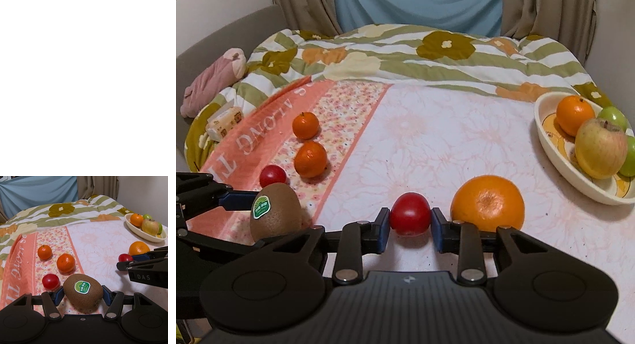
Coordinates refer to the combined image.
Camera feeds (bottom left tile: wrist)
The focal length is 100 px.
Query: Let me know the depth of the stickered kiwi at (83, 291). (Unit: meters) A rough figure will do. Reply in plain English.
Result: The stickered kiwi at (83, 291) is at a depth of 0.12 m.
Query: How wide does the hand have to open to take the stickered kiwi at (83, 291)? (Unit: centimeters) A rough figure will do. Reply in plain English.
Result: To fit around the stickered kiwi at (83, 291), the fingers should spread 6 cm.
